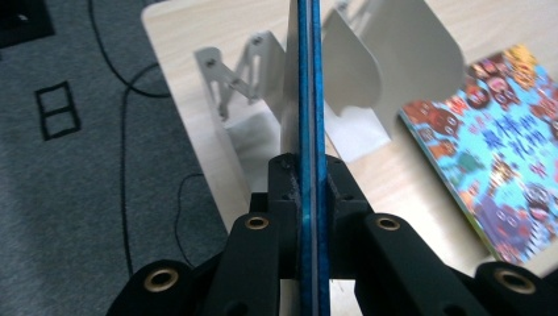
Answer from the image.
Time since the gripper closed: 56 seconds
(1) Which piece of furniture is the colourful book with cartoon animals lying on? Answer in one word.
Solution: Table
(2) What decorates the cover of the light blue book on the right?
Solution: It is covered with colourful cartoon animals and some dark blue lettering.
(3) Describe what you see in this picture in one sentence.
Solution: My black gripper holds a thin blue item edge-on above a light wooden table with a whitish metal stand and a colourful picture book, with dark grey carpet and black cables to the left.
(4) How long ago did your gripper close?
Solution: 56 seconds ago
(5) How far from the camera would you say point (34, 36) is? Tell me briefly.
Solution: Close to 110.8 cm.
